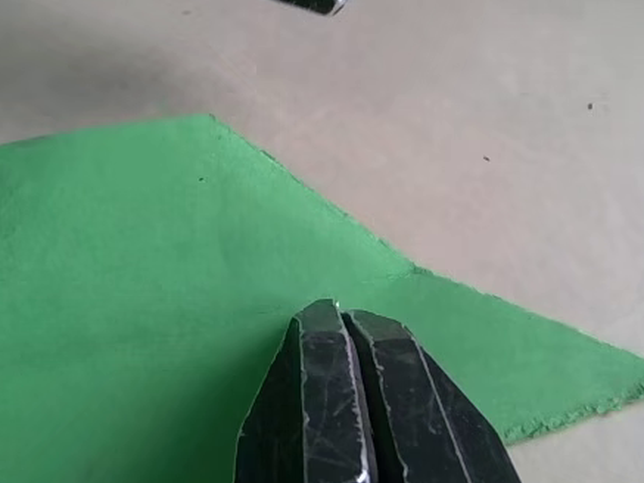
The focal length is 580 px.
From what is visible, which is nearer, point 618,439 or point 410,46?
point 618,439

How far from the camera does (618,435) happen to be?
0.100 metres

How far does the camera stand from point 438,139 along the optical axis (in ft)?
0.477

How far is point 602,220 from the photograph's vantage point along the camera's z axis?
12.9 cm

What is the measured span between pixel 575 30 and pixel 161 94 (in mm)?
120

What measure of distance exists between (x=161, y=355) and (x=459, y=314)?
0.187 ft

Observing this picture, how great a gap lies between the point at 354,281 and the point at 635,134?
85 millimetres

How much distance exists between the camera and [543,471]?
0.096 meters

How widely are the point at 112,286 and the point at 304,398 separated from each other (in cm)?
5.8

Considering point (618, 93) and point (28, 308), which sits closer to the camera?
point (28, 308)

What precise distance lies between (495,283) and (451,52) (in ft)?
0.258

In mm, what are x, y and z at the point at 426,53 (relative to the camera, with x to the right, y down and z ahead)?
(30, -53, 166)

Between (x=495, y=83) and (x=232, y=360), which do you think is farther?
(x=495, y=83)

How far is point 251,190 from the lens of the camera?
0.127 metres

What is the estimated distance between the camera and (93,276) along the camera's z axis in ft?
0.362

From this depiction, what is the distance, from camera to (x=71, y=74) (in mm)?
155

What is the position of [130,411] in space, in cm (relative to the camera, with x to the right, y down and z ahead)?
(-3.2, 2.9, 9.6)

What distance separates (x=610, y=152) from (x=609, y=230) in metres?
0.025

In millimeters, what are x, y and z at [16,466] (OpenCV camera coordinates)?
(-49, 36, 89)

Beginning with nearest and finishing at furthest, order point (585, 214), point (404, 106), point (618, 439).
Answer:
point (618, 439) < point (585, 214) < point (404, 106)

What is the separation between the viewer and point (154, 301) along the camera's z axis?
4.26 inches

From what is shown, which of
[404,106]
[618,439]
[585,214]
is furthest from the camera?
[404,106]

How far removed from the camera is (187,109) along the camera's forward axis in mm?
149
